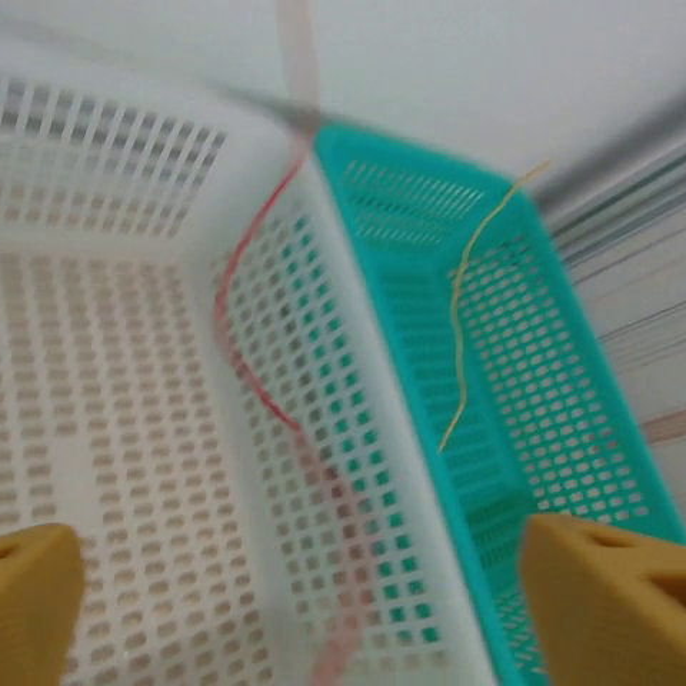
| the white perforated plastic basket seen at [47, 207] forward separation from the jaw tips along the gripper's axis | 23.0 cm. |
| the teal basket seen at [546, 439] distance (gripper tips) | 44.3 cm. |
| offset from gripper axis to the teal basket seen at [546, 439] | Right: 21.6 cm, down: 21.4 cm. |
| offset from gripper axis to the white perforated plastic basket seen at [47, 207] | Left: 13.4 cm, up: 0.4 cm. |
